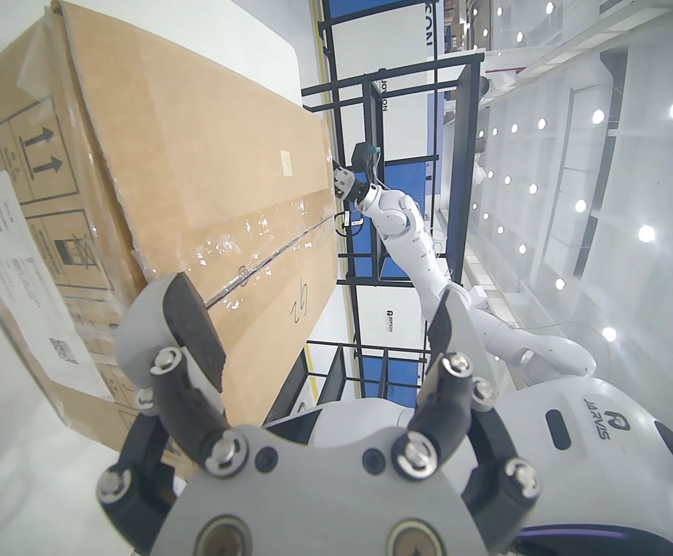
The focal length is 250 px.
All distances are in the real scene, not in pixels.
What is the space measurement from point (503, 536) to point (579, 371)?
658 millimetres

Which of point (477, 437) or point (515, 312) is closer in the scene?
point (477, 437)

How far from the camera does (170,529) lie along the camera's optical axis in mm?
45

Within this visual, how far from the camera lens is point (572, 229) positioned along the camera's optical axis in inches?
148.77

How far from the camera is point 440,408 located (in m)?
0.068

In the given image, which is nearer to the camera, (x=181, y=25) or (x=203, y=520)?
(x=203, y=520)

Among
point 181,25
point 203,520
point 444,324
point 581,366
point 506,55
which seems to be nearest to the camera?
point 203,520

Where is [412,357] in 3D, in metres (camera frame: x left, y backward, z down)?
(-1.239, -3.406, 1.023)

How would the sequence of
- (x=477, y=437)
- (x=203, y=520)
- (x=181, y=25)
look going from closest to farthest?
(x=203, y=520), (x=477, y=437), (x=181, y=25)

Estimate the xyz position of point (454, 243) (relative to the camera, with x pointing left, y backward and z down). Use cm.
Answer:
(-56.0, -105.1, -16.5)

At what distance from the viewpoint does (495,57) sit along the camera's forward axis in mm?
3339

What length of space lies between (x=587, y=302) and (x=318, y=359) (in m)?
4.254

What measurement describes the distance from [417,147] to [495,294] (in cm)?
334.3

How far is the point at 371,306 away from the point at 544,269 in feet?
10.633

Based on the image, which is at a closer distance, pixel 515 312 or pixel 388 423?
pixel 388 423

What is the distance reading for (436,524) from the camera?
4.5 centimetres

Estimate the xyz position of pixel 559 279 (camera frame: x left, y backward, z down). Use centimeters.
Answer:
(-401.7, -404.8, -4.6)

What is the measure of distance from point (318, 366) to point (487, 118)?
5.429m

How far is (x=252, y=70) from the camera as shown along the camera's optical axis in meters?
0.414

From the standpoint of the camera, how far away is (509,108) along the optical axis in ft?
13.479

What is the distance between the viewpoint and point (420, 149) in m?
2.622

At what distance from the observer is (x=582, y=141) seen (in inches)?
131.98

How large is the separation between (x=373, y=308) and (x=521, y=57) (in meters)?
4.171
